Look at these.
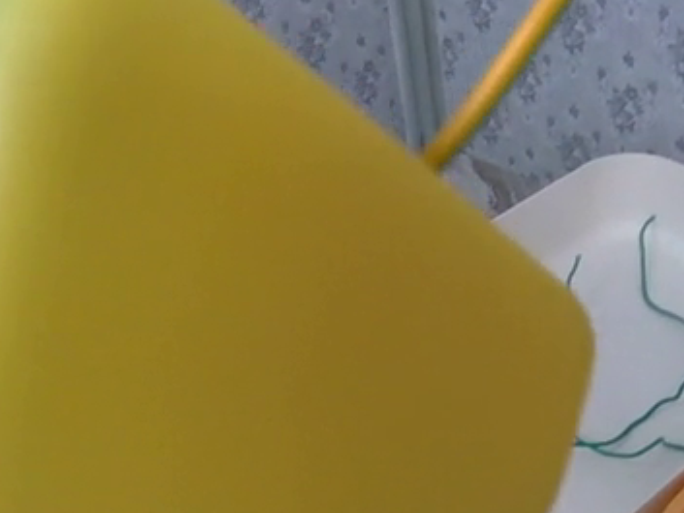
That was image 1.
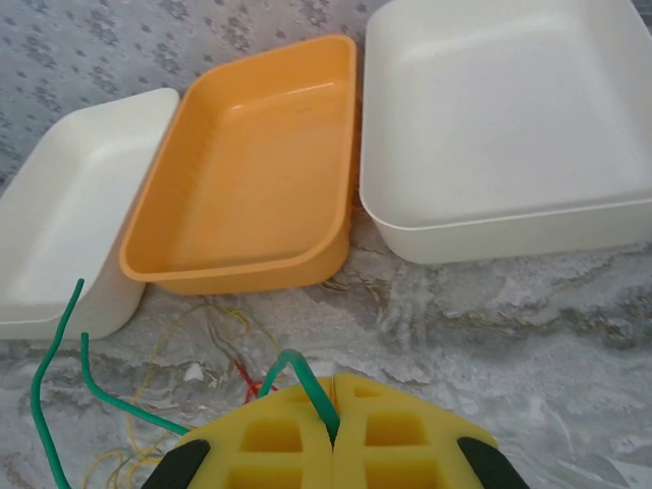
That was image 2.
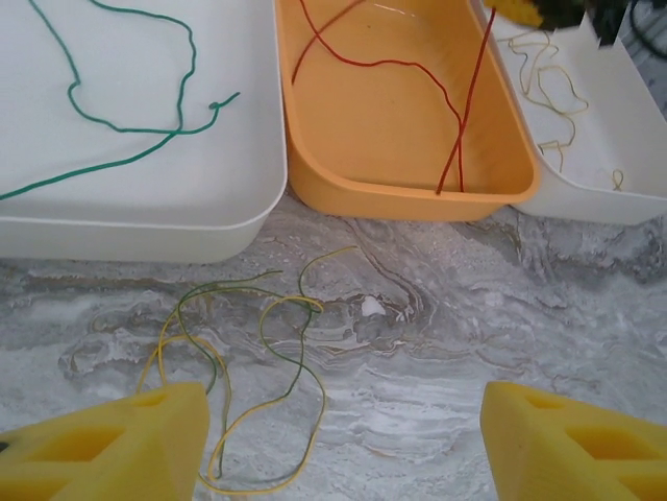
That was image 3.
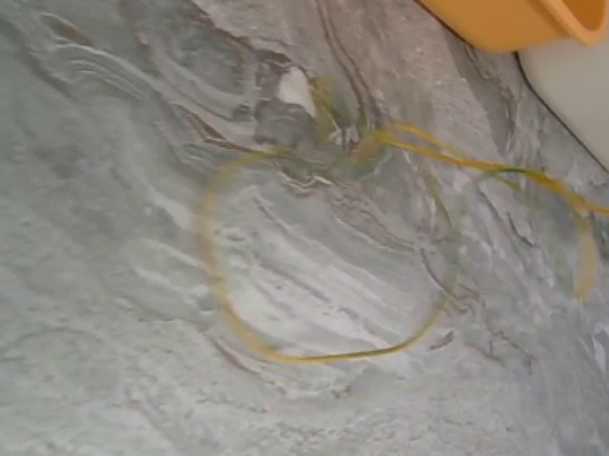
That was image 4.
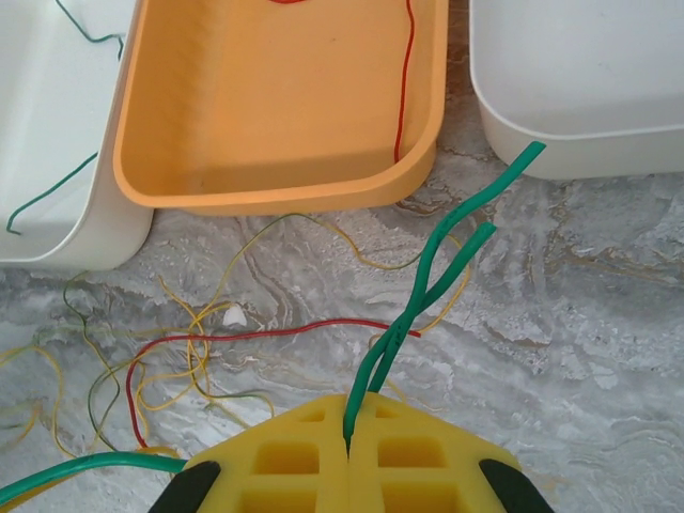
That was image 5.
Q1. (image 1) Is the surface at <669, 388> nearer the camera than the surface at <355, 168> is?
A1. no

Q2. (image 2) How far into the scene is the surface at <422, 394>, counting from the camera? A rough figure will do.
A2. roughly 0.31 meters

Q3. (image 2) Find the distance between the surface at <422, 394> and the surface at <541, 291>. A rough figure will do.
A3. roughly 0.13 meters

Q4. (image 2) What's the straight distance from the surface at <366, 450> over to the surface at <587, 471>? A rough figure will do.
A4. roughly 0.28 meters

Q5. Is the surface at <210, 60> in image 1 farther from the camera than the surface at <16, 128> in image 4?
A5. no

